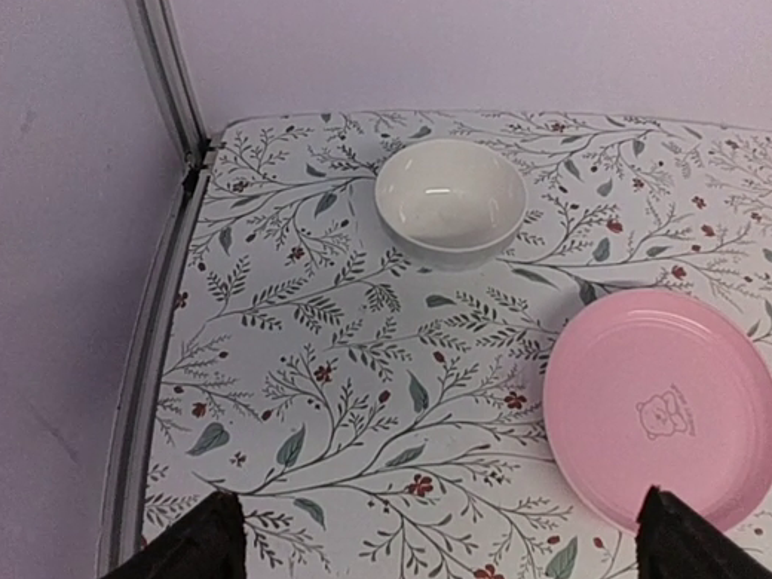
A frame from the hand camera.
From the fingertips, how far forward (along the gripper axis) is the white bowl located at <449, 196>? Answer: 34 cm
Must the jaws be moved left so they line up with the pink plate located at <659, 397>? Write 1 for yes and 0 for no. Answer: 0
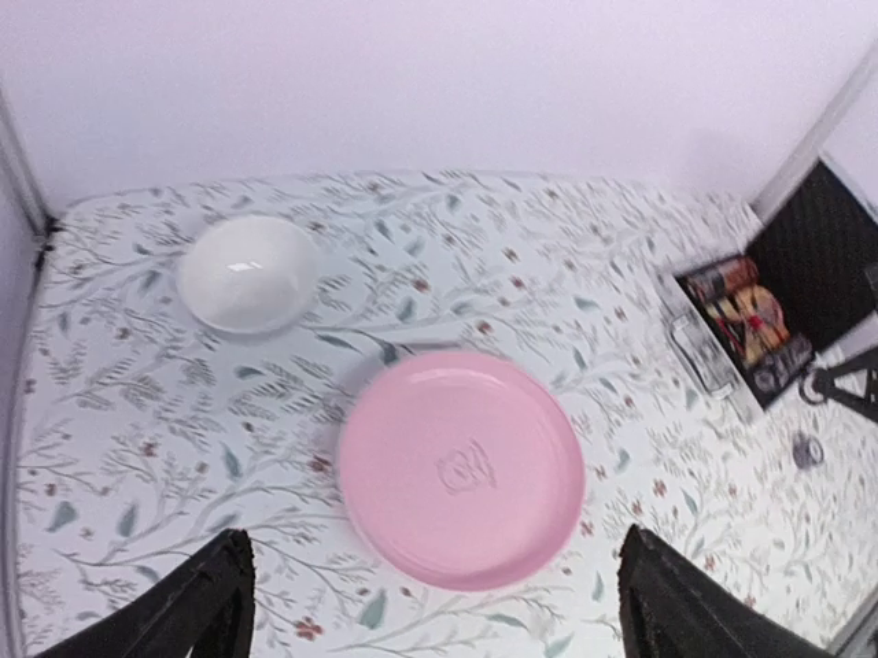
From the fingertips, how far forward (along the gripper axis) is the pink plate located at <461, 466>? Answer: 21 cm
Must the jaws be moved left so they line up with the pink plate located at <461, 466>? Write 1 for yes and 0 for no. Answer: 0
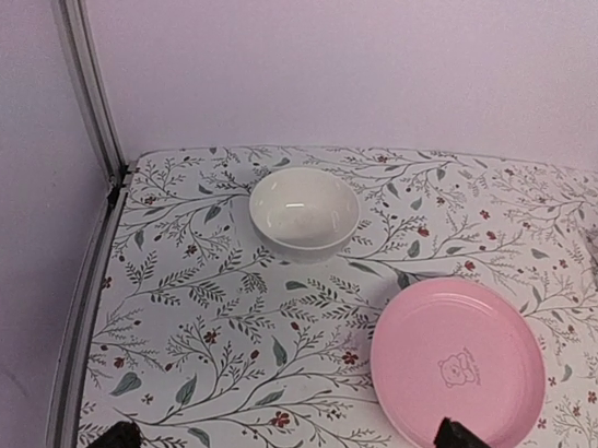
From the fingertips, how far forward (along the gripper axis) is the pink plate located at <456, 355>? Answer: 21 cm
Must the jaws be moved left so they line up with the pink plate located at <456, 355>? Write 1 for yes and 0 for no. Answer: 0
